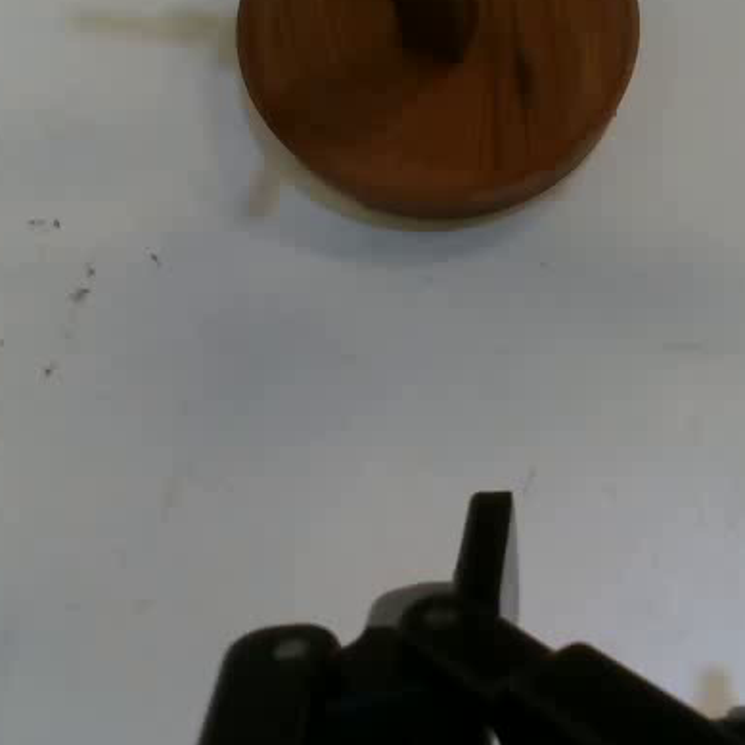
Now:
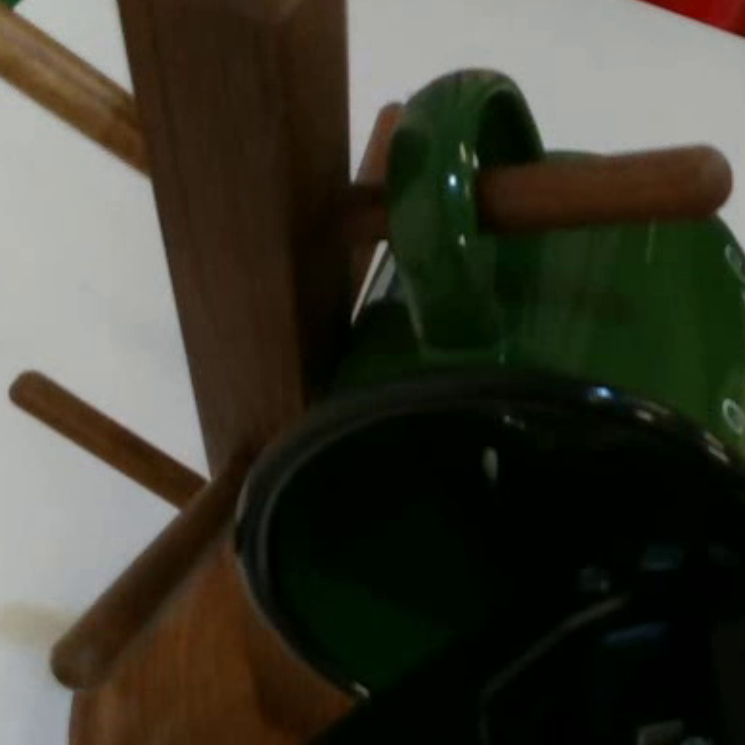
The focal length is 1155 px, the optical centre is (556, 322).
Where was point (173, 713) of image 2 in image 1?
[333, 57]
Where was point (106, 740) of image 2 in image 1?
[282, 84]
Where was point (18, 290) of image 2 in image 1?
out of view
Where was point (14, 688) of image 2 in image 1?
[194, 64]
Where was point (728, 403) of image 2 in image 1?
out of view
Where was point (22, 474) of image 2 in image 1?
out of view
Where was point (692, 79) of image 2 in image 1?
out of view
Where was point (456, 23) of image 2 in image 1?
out of view
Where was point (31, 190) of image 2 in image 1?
out of view
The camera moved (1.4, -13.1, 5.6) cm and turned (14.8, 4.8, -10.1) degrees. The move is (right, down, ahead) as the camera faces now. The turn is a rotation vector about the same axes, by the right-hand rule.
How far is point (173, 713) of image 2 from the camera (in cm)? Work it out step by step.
In image 1: (333, 57)
Lens distortion: small
Without the rotation = (333, 57) rotated by (-14.8, -4.8, 10.1) degrees = (263, 314)
Shift in y = 314 - 713 = -399 px
Pixels from centre = 314 - 322 = -8 px
Depth = (focal length · move down - pixels from centre · move ahead) / shift = (1155 · (-13.1) - (-8) · 5.6) / (-399) = (-15130.5 - (-44.8)) / (-399) = -15085.7 / (-399) = 37.8 cm
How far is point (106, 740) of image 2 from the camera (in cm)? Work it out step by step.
In image 1: (282, 84)
Lens distortion: small
Without the rotation = (282, 84) rotated by (-14.8, -4.8, 10.1) degrees = (206, 330)
Shift in y = 330 - 740 = -410 px
Pixels from centre = 330 - 322 = 8 px
Depth = (focal length · move down - pixels from centre · move ahead) / shift = (1155 · (-13.1) - 8 · 5.6) / (-410) = (-15130.5 - 44.8) / (-410) = -15175.3 / (-410) = 37.0 cm
